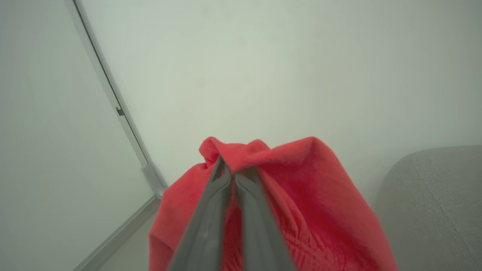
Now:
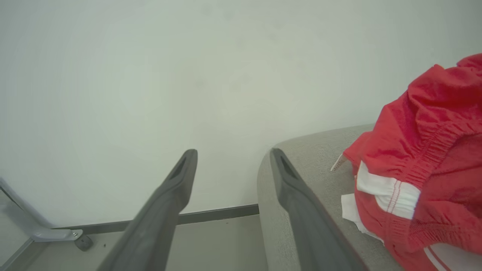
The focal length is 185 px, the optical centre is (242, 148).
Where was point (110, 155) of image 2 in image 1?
[232, 139]
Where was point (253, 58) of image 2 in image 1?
[407, 53]
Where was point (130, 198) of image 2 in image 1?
hidden
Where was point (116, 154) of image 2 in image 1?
[236, 139]
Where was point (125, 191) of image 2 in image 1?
hidden
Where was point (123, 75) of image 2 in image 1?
[262, 69]
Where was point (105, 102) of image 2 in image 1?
[240, 92]
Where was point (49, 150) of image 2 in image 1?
[185, 128]
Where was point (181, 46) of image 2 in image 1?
[327, 40]
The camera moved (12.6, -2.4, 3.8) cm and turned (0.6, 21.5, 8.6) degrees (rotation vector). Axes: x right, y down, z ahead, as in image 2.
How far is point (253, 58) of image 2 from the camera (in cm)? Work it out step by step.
In image 1: (407, 53)
Lens distortion: too large to triangulate
Estimated depth ≈ 41.9 cm
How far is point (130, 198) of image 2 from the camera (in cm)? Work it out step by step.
In image 1: hidden, so can't triangulate
Estimated depth ≈ 63.2 cm
